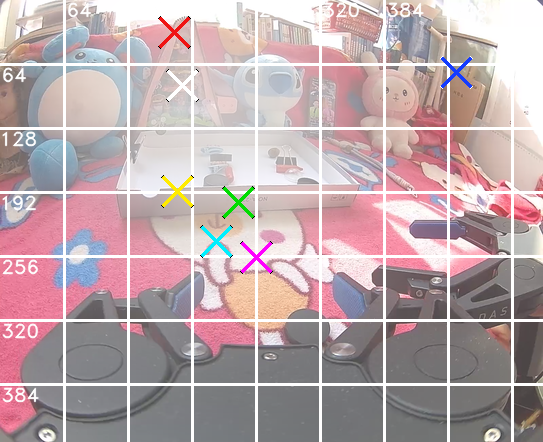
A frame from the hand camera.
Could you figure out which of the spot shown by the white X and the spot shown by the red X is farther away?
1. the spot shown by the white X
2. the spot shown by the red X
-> 1
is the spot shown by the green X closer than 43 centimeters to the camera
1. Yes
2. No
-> 1
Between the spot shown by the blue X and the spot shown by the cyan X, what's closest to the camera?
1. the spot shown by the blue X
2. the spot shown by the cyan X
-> 2
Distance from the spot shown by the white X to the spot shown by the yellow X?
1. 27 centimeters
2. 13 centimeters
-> 1
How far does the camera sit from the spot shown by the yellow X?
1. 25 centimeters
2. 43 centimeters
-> 1
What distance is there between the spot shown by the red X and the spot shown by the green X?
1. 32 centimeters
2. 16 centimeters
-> 1
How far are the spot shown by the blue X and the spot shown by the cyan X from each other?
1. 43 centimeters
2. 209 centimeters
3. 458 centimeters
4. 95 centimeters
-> 4
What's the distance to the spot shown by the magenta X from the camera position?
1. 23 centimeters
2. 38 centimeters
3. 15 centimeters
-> 1
